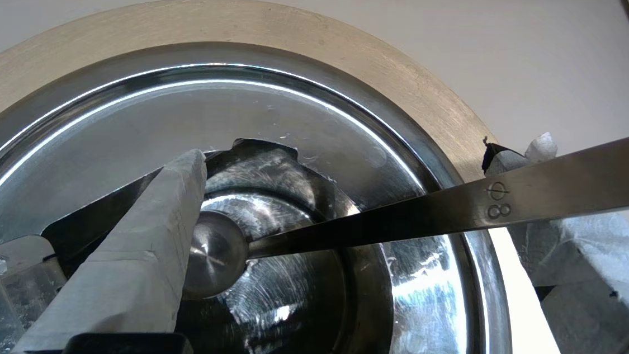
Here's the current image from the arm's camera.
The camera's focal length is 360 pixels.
Not the pixel distance, the real one: how far is the point at (467, 279) from the point at (73, 32)? Approx. 0.211m
How much distance separates the camera from the point at (93, 174)? Approx. 0.157m
Which one is closer up, the point at (539, 86) or the point at (306, 63)? The point at (306, 63)
Along the viewing direction, how far away is the point at (73, 32)? Approx. 0.162m
Could you estimate how far the point at (237, 4) is from the camera? Approx. 0.179m
How far is the point at (467, 279) from where the picture was taken? Approx. 0.161m
Measure how far the point at (306, 63) and the point at (336, 68) are from each other. Approx. 0.015m
0.083m: is the point at (336, 68) farther than that from the camera? Yes
